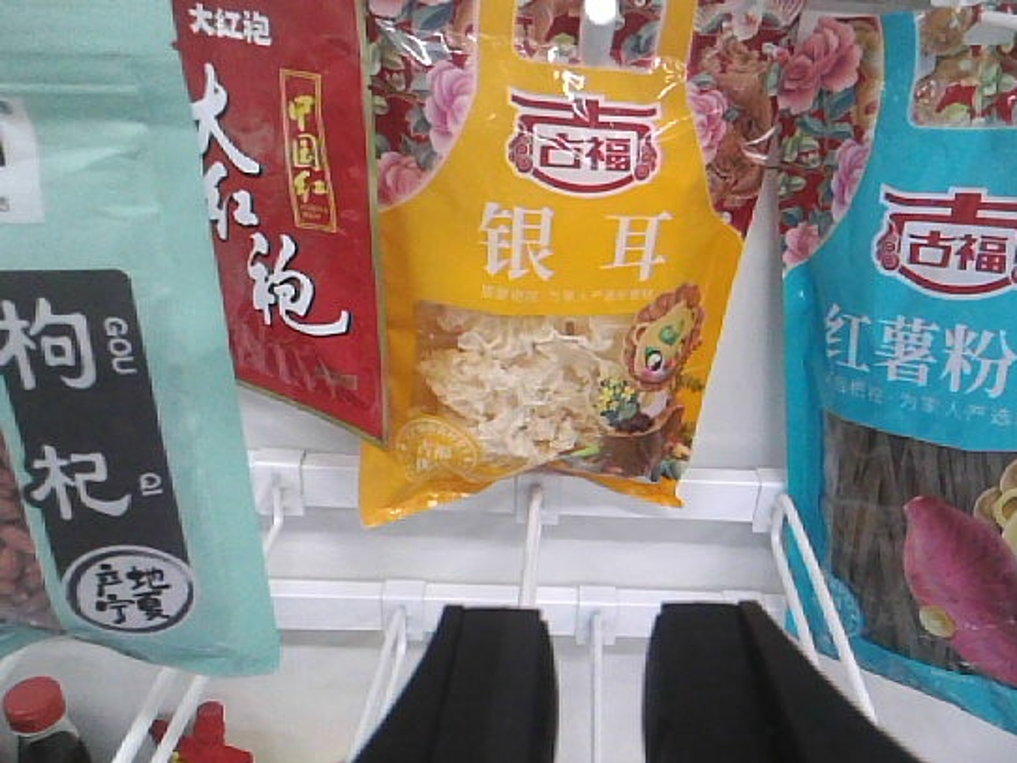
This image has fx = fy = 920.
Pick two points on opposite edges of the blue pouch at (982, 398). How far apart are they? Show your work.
Physical size ≈ 33.2 cm
Opposite edges: (982, 49), (982, 717)
Apparent size = 717 - 49 = 668 px
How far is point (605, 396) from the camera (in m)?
0.46
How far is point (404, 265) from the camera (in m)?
0.41
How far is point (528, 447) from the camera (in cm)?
46.3
